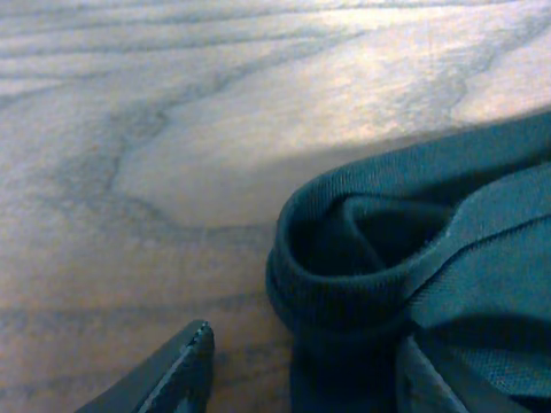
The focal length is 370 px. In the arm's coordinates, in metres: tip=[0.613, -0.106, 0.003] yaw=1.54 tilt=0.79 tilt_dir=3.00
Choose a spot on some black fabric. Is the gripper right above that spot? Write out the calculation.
Black fabric: at (473, 239)
Going straight down, the gripper lands at: (292, 338)
Gap right in the picture ≈ 0.046 m
Gap up in the picture ≈ 0.026 m
Picture right, in the arm's axes = (cos(yaw), sin(yaw)) = (cos(1.54), sin(1.54)) = (0.031, 1.000)
Picture up, in the arm's axes = (-sin(yaw), cos(yaw)) = (-1.000, 0.031)
Move = gap right * picture right + gap up * picture up = 0.046 * (0.031, 1.000) + 0.026 * (-1.000, 0.031) = (-0.025, 0.047) m
New position = tip + move = (0.613, -0.106) + (-0.025, 0.047) = (0.588, -0.059) m
Length of the move = sqrt((-0.025)^2 + 0.047^2) = 0.053 m
Lined up (within 0.02 m)? 0.053 >= 0.02, so no
